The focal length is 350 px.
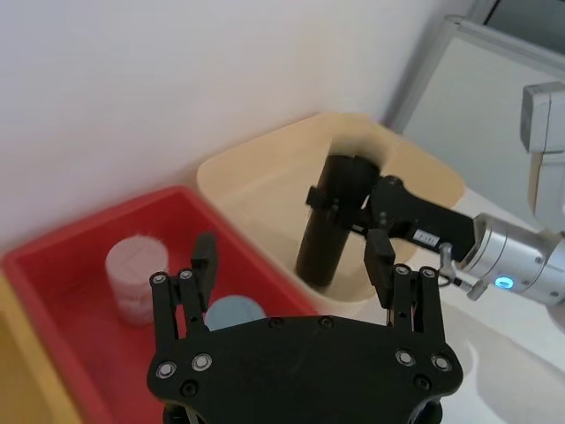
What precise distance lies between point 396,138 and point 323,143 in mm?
131

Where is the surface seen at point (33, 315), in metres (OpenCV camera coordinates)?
(-0.188, 0.078, 0.261)

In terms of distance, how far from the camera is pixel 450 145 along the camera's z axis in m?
0.850

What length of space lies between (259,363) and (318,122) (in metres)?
0.541

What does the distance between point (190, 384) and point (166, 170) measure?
34.0 cm

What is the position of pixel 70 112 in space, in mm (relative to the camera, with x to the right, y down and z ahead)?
(-169, -80, 276)

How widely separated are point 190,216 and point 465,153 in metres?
0.715

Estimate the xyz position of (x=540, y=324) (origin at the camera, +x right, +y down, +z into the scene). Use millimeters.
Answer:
(356, 154, 473)

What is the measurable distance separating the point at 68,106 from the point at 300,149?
0.391 m

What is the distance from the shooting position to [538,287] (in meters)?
0.281

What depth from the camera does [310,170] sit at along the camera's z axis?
2.080 ft

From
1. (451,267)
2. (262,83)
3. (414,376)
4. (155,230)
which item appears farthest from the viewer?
(262,83)

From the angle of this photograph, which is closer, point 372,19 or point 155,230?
point 155,230

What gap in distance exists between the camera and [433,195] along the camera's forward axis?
1.907 ft

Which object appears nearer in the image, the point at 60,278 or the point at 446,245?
the point at 446,245

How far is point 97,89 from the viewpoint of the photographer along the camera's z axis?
0.283 metres

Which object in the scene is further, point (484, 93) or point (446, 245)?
point (484, 93)

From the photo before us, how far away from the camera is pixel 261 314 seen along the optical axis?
294mm

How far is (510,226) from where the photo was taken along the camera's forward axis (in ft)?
0.946

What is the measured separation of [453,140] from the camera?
84.1 centimetres

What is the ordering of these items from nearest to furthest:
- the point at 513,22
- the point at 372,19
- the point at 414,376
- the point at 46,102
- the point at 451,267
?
the point at 414,376 → the point at 46,102 → the point at 451,267 → the point at 372,19 → the point at 513,22

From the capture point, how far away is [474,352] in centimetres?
42.5

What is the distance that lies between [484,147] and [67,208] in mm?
845
